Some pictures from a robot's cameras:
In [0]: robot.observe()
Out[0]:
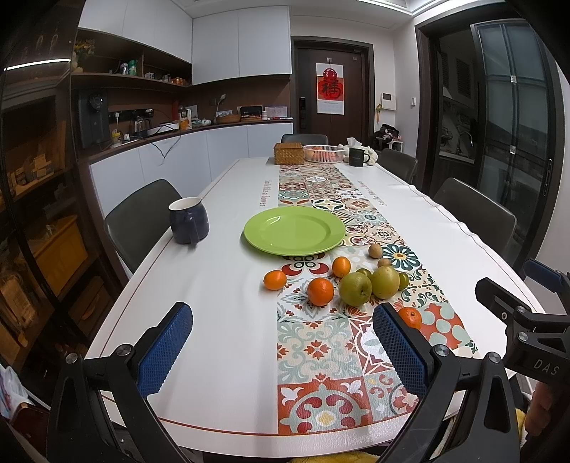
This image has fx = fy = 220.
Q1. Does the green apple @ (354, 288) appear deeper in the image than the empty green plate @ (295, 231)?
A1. no

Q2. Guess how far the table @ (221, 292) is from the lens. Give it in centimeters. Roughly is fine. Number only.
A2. 34

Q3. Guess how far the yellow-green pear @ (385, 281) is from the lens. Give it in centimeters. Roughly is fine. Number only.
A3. 29

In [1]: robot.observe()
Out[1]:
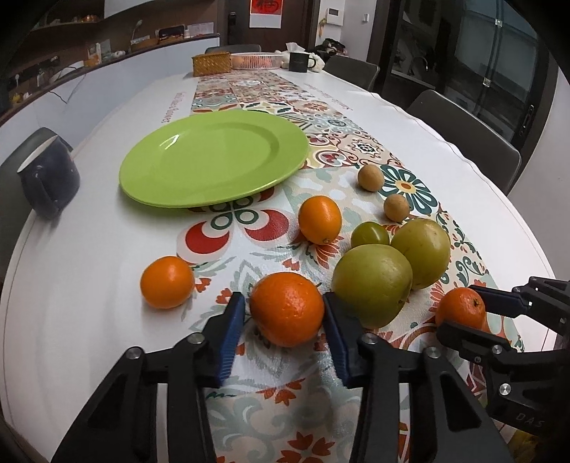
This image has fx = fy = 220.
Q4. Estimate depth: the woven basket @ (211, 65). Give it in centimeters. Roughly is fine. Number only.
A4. 63

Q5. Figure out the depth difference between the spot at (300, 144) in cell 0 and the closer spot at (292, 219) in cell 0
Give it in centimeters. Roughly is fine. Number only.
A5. 66

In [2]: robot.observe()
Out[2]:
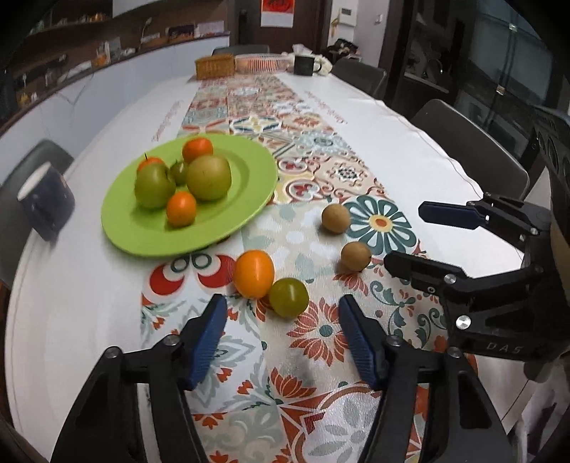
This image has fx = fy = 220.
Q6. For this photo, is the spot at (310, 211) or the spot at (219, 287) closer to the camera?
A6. spot at (219, 287)

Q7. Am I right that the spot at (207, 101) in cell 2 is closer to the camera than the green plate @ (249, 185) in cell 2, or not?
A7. no

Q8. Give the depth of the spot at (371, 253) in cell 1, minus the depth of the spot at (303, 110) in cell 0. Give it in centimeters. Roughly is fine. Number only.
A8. -215

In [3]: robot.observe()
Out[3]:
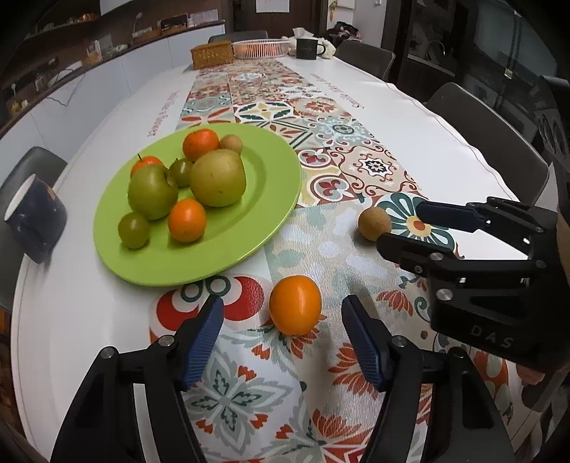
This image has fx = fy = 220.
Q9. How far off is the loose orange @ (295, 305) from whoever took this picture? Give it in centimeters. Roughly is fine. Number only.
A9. 12

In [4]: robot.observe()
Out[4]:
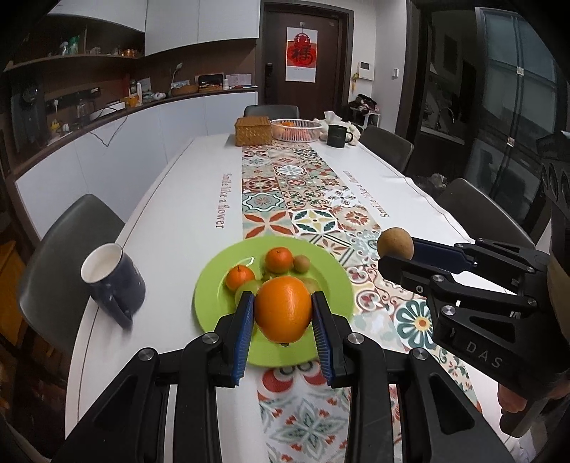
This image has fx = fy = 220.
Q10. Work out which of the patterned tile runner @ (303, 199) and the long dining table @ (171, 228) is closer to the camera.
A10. long dining table

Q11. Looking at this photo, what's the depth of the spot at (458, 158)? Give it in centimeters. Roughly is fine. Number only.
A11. 182

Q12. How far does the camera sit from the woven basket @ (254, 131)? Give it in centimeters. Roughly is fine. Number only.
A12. 83

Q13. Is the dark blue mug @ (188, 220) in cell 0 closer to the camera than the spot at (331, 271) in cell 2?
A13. no

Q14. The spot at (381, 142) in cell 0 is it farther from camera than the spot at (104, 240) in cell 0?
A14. yes

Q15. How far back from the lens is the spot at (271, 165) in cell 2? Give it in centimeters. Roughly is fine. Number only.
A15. 24

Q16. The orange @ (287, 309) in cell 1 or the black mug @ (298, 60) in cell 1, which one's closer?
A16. orange

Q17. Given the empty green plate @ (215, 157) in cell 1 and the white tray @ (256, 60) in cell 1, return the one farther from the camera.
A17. white tray

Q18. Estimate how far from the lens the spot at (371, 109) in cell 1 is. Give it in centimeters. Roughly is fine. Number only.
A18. 43

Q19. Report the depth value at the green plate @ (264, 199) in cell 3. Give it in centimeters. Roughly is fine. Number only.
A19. 18

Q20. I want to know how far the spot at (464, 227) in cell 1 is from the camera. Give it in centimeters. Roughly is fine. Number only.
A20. 20

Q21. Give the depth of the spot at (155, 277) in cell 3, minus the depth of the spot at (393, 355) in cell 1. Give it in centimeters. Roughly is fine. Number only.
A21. 7

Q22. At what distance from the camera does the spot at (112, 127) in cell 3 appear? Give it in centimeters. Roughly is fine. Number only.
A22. 35

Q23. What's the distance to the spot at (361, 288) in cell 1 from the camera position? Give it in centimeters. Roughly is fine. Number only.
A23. 10

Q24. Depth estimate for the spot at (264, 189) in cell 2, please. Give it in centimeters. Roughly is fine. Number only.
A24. 22

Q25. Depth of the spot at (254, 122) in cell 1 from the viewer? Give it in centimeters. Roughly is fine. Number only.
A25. 27

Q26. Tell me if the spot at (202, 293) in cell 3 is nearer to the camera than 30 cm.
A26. yes

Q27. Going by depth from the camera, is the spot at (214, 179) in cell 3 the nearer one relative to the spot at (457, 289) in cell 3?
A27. no

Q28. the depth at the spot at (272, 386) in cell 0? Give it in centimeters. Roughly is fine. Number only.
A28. 20

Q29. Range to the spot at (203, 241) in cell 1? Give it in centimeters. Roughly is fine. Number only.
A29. 16

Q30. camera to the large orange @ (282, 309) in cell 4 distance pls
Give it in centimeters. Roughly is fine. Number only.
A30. 10

